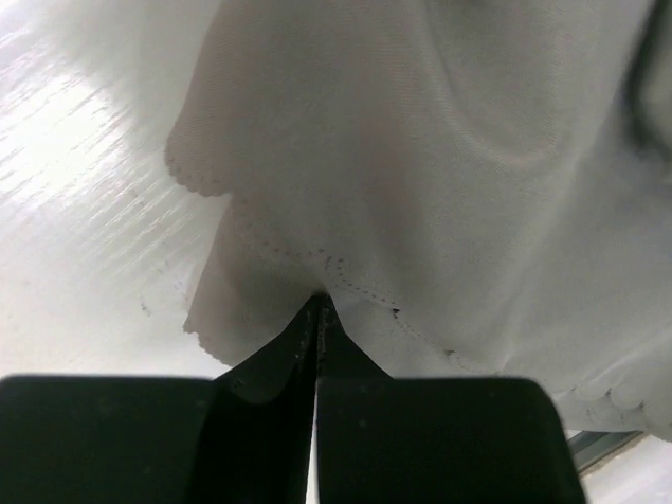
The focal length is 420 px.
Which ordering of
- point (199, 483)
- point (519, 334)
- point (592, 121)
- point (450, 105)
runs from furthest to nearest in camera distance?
point (519, 334), point (592, 121), point (450, 105), point (199, 483)

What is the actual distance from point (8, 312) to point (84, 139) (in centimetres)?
6.5

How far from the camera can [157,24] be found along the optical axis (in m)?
0.105

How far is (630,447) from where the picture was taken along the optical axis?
30.2 cm

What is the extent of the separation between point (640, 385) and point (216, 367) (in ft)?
0.785

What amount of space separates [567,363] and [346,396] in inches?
8.72

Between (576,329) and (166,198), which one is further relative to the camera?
(576,329)

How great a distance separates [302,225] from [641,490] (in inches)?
16.19

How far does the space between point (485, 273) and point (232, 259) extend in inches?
3.74

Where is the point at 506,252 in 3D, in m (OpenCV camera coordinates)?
(0.066, 0.000, 0.160)

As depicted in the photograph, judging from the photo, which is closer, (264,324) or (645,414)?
(264,324)

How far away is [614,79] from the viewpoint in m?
0.141

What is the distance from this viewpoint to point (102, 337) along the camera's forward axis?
5.76 inches

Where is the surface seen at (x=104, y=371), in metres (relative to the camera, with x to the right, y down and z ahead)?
(-0.087, 0.045, 0.154)

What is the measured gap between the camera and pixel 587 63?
133 millimetres

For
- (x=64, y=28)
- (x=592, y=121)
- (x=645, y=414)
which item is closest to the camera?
(x=64, y=28)

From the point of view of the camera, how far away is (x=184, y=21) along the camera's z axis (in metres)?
0.106

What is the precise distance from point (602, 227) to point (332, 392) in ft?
0.611

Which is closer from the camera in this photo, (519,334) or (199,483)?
(199,483)

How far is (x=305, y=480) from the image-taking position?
66 millimetres

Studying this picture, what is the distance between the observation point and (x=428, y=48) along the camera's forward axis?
0.116m

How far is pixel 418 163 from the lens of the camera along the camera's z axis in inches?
5.15

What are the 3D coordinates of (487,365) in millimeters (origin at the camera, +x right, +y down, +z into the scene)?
(71, 53, 194)
